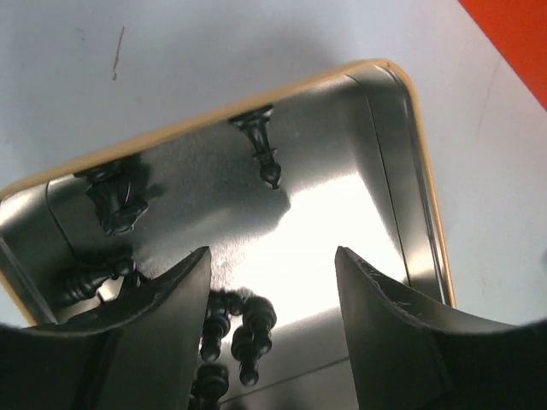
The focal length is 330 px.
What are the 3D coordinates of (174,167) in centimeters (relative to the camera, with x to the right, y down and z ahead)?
(-5.4, -2.1, 17.8)

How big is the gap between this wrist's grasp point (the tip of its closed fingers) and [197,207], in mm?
58

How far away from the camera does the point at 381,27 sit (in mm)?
177

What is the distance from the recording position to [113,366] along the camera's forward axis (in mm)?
63

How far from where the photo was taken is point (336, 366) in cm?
22.7

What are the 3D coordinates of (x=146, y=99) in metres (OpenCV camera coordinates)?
(-0.066, -0.055, 0.170)

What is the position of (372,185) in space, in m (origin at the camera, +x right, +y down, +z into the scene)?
(0.056, -0.013, 0.194)

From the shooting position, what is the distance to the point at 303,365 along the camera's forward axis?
8.94 inches

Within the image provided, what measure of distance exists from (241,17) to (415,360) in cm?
16.8

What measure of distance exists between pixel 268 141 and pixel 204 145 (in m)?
0.034

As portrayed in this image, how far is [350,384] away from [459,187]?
155 mm

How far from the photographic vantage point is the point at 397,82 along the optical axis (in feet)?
0.437

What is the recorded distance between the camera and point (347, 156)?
0.188 meters

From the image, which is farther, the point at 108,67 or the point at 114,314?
the point at 108,67

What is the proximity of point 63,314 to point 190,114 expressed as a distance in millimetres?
116

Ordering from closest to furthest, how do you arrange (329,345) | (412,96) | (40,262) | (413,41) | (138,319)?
1. (138,319)
2. (412,96)
3. (40,262)
4. (413,41)
5. (329,345)

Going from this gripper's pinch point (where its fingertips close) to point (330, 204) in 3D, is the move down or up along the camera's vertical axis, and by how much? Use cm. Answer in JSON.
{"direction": "up", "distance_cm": 1.9}

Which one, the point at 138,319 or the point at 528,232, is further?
the point at 528,232

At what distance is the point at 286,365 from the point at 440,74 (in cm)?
20.5

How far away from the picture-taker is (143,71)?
0.546 ft

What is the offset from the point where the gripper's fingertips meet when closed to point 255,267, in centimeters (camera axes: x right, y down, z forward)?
(-1.0, 1.9, 5.2)

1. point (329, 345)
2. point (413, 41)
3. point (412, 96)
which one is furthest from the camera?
point (329, 345)

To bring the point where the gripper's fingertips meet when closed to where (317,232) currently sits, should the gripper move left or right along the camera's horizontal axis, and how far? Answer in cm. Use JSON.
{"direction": "right", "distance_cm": 2.6}

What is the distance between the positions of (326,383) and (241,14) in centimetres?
23.4

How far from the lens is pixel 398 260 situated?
211 mm

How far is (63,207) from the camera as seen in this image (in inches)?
6.89
